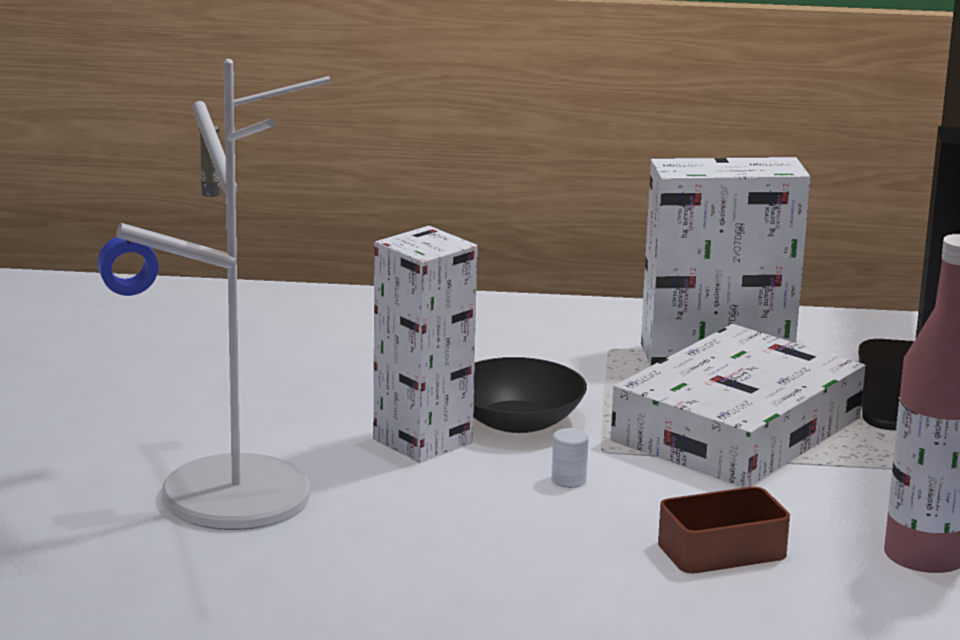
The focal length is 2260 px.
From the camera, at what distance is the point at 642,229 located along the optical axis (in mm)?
2728

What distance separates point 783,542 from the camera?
201.8cm

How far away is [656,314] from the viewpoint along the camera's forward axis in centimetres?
239.0

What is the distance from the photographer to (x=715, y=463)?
2.165 meters

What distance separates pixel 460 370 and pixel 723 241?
1.153ft

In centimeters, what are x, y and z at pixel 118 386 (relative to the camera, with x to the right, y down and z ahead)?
(-37.3, 6.9, 233.6)

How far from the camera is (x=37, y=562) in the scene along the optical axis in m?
1.987

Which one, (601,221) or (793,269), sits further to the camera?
(601,221)

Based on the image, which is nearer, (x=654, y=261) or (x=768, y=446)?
(x=768, y=446)

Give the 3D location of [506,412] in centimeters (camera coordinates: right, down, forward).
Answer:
(2.6, 9.0, 220.8)

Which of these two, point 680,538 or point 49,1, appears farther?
point 49,1

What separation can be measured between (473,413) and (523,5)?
23.98 inches

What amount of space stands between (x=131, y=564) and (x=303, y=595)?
162 mm

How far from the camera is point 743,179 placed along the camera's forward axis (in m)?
2.341

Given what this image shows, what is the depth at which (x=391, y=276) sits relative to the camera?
214.7 centimetres

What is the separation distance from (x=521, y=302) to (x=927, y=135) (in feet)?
1.720

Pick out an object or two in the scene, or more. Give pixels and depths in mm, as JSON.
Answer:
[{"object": "bowl", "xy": [524, 393], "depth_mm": 2322}, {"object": "box", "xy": [722, 249], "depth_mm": 2369}]

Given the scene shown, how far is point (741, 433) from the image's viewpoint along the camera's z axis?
2134mm
